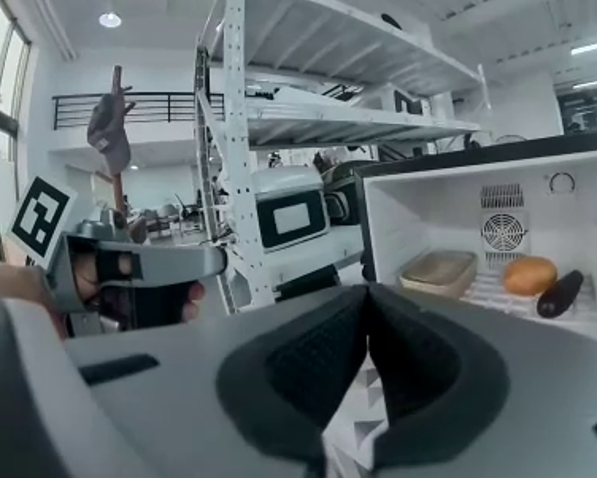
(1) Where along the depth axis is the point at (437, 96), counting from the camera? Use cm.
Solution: 164.3 centimeters
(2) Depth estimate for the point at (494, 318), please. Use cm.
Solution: 6.7 centimeters
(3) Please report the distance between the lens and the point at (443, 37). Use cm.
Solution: 171.9 centimeters
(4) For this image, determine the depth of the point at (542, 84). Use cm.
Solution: 218.9 centimeters
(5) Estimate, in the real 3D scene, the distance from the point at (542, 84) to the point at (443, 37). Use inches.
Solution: 109.4 inches
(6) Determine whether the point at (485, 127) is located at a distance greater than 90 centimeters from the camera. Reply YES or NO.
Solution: YES
